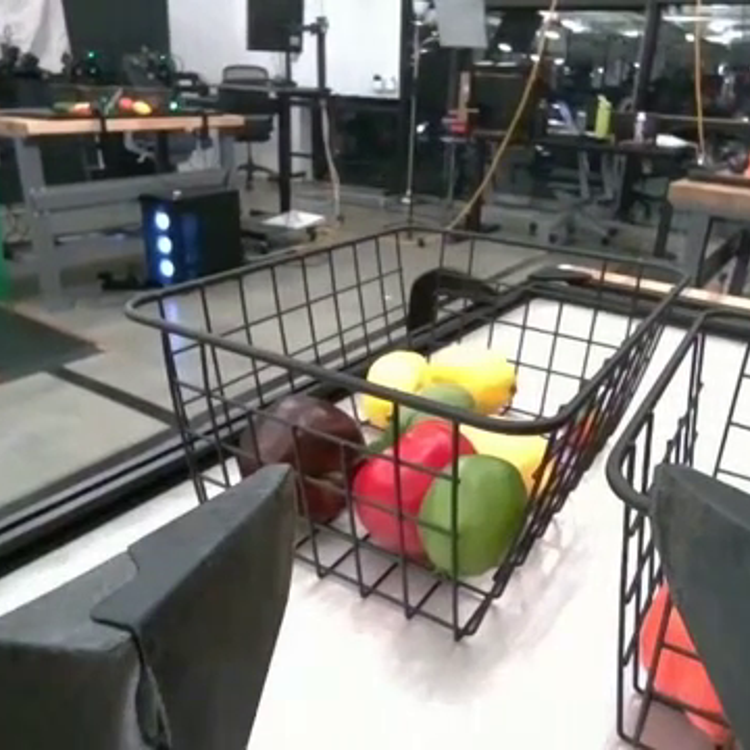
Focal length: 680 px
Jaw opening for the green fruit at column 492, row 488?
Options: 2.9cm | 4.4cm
4.4cm
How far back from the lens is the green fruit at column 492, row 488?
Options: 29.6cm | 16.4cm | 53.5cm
29.6cm
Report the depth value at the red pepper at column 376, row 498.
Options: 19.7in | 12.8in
12.8in
